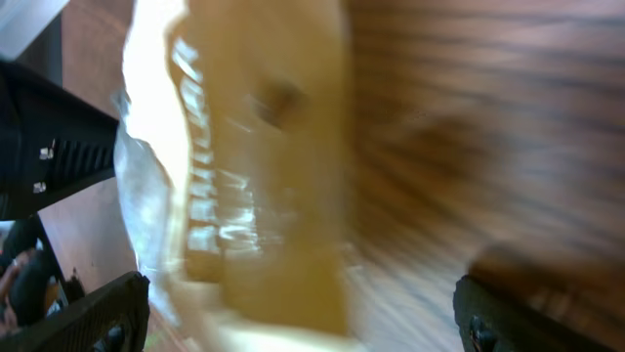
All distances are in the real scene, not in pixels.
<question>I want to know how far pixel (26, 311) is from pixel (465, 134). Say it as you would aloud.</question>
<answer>Two hundred eleven centimetres</answer>
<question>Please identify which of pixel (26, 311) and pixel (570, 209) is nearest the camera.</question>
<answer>Pixel (570, 209)</answer>
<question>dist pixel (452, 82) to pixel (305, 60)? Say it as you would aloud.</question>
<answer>Six centimetres</answer>
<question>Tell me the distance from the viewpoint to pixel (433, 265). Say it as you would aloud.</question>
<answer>Ten centimetres</answer>
